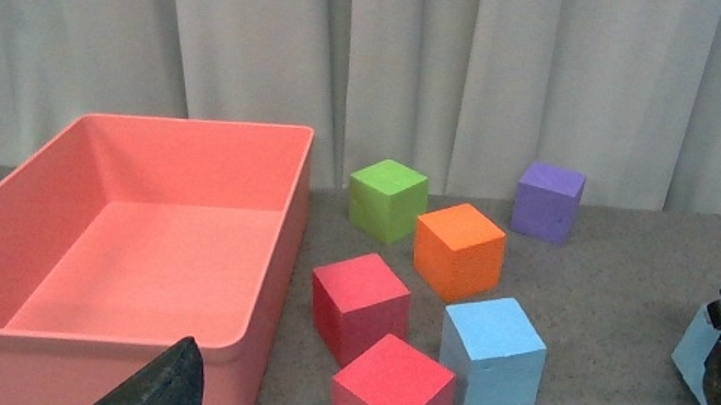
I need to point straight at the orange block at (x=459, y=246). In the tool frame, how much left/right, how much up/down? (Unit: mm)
right: 49 / down: 195

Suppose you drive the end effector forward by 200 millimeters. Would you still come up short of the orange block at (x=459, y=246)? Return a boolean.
true

